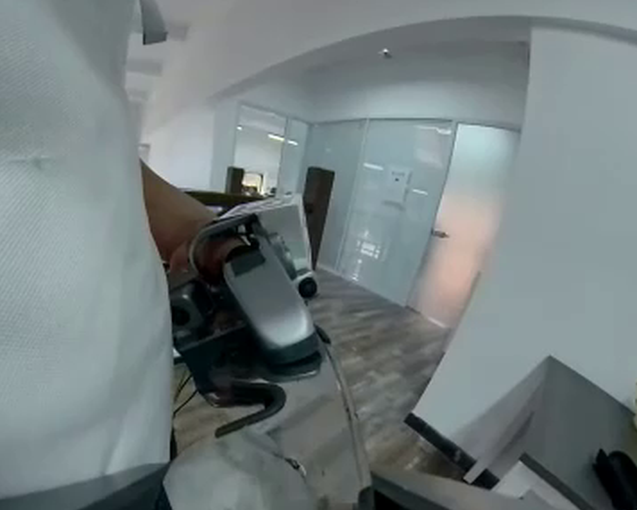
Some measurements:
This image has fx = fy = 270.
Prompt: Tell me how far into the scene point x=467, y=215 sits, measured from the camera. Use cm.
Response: Roughly 294.4 centimeters

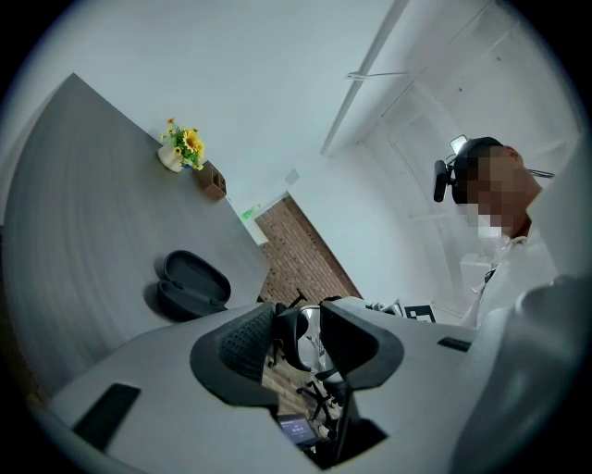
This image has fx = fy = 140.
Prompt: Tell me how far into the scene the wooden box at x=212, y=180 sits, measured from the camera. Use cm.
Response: Roughly 68.8 centimeters

